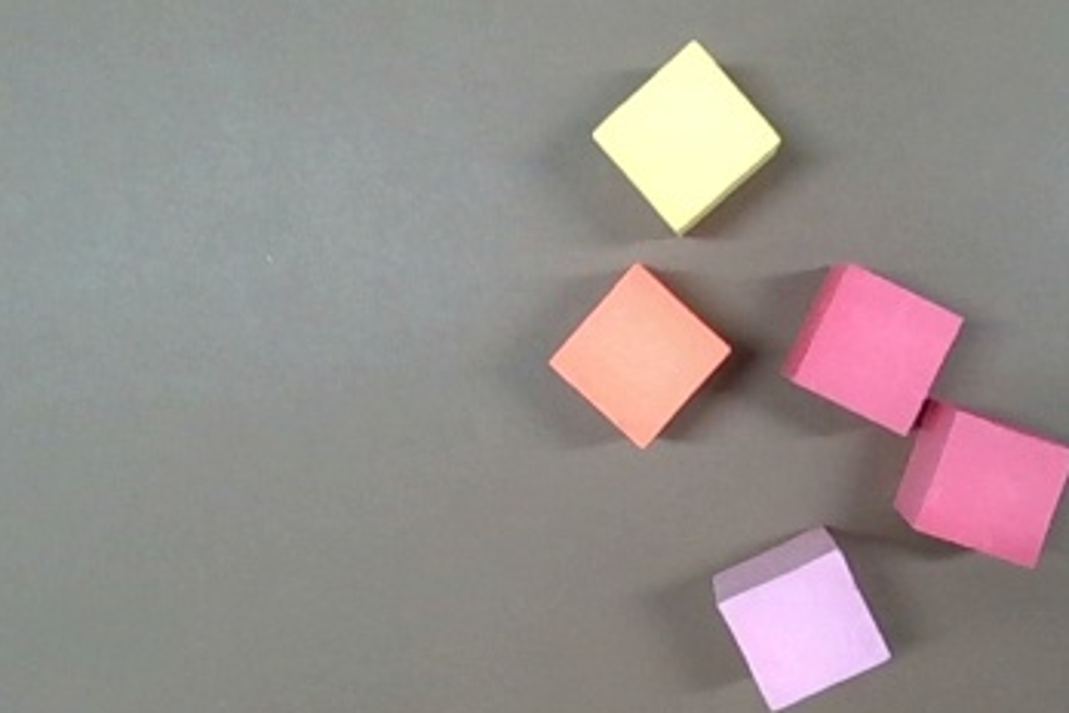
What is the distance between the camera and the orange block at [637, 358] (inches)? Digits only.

21.6

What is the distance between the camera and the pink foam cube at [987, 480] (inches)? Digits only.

21.9

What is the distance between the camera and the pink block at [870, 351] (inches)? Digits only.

21.6

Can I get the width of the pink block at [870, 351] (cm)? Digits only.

6.4

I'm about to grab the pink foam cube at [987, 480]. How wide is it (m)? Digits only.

0.072

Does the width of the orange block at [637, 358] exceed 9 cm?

Nope

